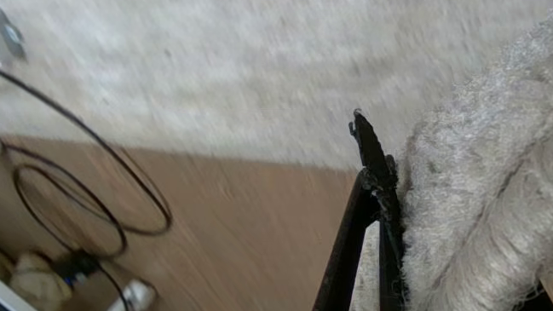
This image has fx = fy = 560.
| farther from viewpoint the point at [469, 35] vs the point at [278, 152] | The point at [278, 152] |
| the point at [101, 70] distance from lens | 647 mm |
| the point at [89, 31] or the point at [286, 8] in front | The point at [286, 8] |
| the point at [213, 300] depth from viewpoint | 941 mm |
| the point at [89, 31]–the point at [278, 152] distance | 227 mm |
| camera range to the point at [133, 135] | 707 mm |
